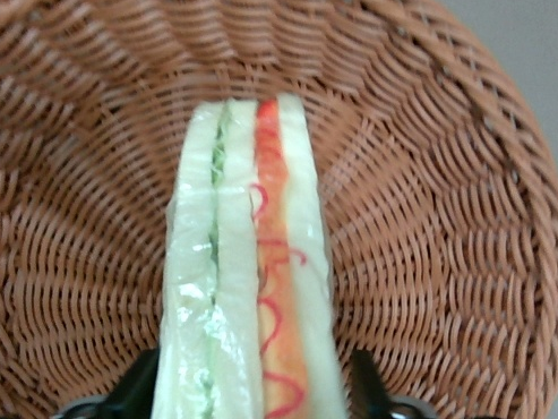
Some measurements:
> Report the depth value at the triangular white-bread sandwich at (249, 322). Give it in centimetres. Tell me briefly.
Estimated at 12.6cm.
> the depth at the round reddish-brown wicker basket at (437, 210)? Give it in centimetres. Answer in a sentence.
It's 21.1cm away.
> Depth order question: does point (398, 61) come after point (183, 409) going away from the camera? True or false?
true
